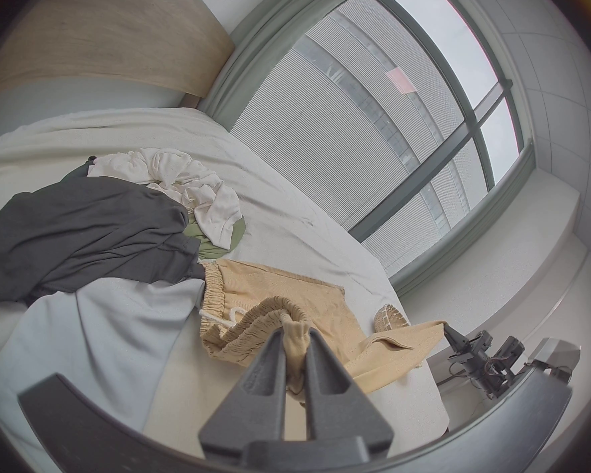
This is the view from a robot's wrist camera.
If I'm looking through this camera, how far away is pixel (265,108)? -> 39.0 in
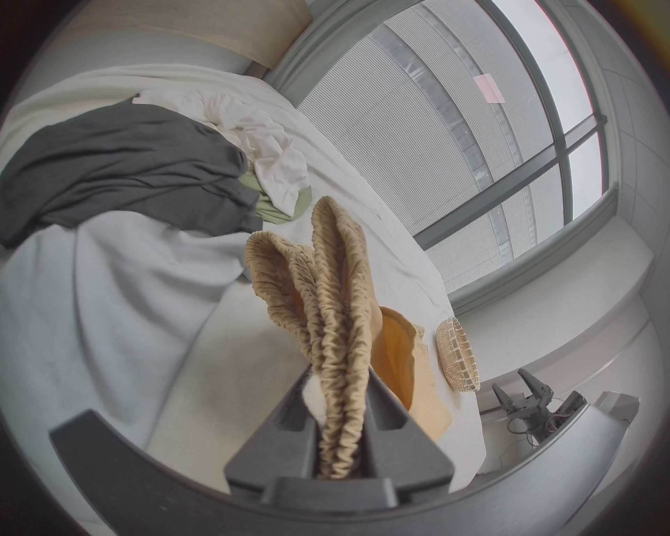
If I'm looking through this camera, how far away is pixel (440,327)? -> 20.6 in
